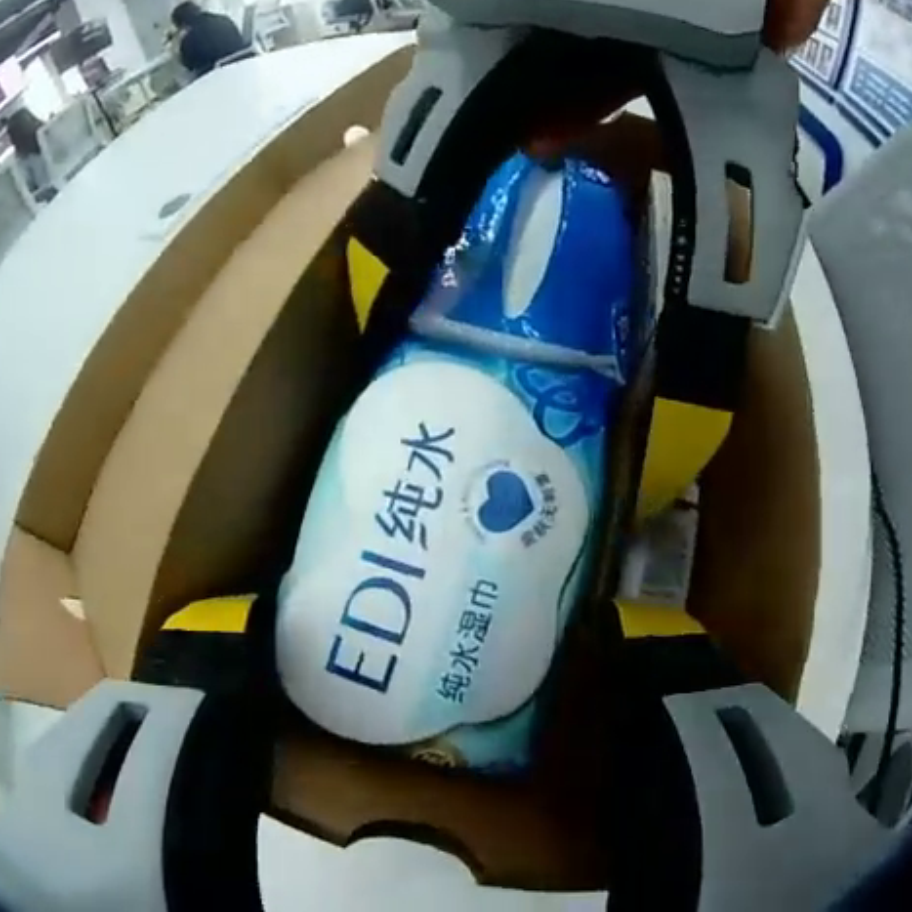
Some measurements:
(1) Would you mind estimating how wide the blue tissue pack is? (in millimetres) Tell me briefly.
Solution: Looks like 77 mm.
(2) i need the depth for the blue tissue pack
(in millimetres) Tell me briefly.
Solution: Somewhere near 99 mm.
